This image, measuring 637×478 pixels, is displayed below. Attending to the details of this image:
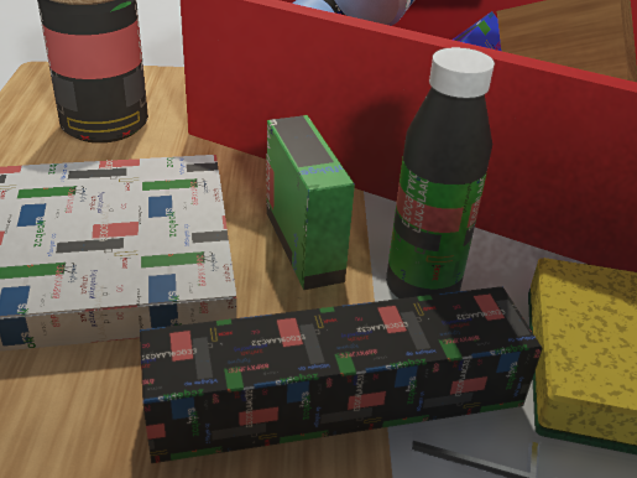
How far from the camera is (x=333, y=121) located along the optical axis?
50.3 centimetres

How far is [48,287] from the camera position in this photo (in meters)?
0.39

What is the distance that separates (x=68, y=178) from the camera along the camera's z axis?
0.47 metres

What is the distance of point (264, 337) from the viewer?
34.3 centimetres

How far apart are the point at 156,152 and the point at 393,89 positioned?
0.639ft

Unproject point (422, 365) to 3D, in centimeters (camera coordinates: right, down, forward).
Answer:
(4.8, 5.8, 33.7)

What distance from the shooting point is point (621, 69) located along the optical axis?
471 millimetres

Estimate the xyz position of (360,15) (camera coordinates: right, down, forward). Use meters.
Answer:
(0.033, -0.174, 0.561)

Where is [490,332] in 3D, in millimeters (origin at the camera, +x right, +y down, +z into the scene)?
(83, 45, 354)

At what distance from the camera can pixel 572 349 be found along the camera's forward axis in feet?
1.21

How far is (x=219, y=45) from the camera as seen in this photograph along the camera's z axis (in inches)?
20.21

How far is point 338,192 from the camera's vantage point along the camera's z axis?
398 millimetres

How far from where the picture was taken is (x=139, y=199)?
0.46 meters

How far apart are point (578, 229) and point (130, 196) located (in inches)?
11.24
